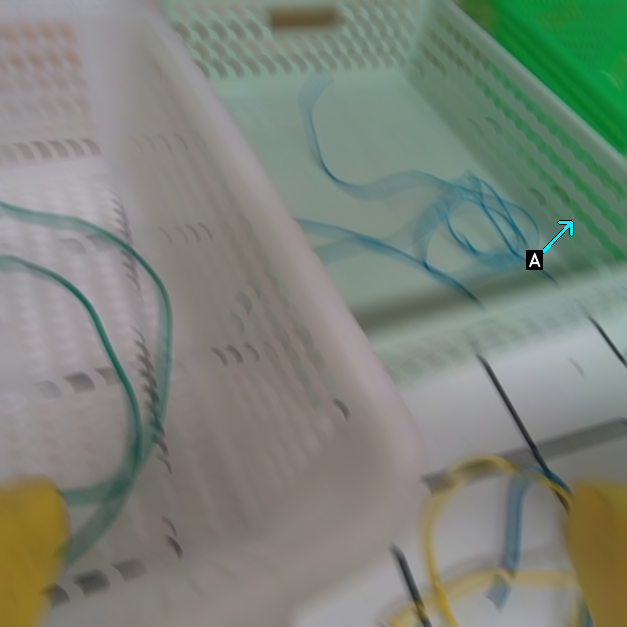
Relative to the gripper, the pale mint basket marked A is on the right.
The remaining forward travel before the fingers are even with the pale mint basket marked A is 30.0 centimeters.
